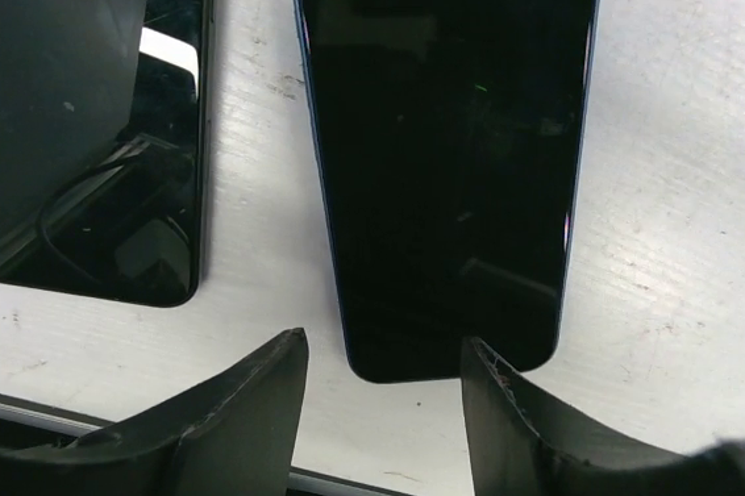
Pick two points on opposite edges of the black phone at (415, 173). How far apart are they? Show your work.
Actual size ≈ 7.2 cm
Opposite edges: (321, 173), (575, 173)
Size in the image = 575 - 321 = 254 px
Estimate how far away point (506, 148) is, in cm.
14.3
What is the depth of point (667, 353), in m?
0.192
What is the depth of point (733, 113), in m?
0.148
